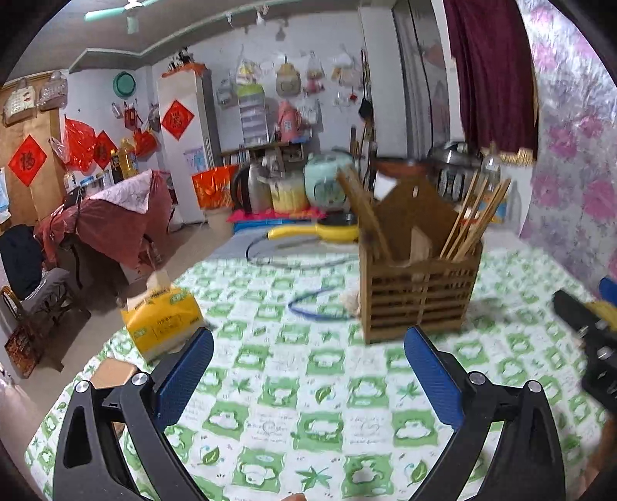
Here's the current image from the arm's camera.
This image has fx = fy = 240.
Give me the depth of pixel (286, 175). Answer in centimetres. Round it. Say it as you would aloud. ninety centimetres
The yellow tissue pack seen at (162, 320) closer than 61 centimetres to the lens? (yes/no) yes
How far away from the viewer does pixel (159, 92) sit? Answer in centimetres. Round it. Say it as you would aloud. one hundred sixty-two centimetres
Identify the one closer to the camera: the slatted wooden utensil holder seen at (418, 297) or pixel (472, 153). the slatted wooden utensil holder seen at (418, 297)
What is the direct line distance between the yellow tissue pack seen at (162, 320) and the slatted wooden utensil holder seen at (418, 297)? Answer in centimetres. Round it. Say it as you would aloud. thirty-three centimetres
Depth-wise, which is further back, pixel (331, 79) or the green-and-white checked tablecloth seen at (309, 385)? pixel (331, 79)
